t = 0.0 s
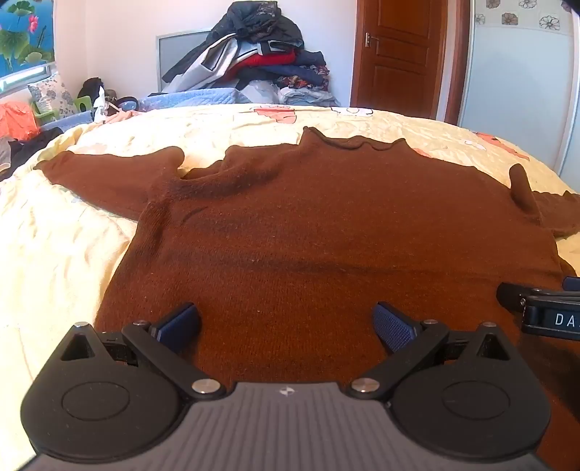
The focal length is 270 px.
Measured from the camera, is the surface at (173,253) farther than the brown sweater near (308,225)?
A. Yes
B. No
B.
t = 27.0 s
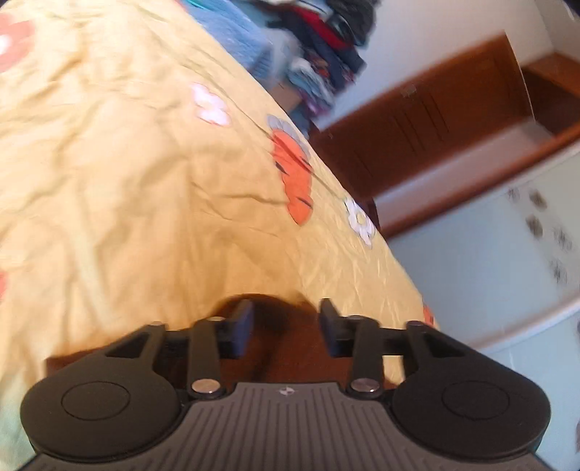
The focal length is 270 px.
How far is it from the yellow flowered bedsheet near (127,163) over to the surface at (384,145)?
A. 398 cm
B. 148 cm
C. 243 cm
C.
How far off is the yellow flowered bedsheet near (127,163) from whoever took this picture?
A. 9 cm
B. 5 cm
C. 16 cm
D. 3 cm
C.
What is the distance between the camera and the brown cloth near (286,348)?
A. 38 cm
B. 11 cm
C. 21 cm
C.
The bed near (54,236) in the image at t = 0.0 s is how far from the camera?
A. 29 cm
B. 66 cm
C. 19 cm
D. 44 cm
C.
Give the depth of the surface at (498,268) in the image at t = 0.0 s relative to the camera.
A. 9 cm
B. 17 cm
B.
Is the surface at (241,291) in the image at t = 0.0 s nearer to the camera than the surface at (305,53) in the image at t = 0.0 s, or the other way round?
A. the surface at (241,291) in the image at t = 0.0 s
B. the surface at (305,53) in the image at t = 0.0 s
A.
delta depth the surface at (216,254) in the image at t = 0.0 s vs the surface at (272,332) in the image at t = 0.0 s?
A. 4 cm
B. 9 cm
A.
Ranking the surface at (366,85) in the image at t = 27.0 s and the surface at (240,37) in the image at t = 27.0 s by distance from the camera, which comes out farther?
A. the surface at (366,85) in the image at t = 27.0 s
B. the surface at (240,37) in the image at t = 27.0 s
A.
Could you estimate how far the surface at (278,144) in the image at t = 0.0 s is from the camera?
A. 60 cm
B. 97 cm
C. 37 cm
C.
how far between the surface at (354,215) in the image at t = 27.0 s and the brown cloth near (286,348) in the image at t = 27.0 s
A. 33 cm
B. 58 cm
A.
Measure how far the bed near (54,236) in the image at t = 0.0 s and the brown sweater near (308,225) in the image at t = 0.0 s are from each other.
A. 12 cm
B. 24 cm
B.
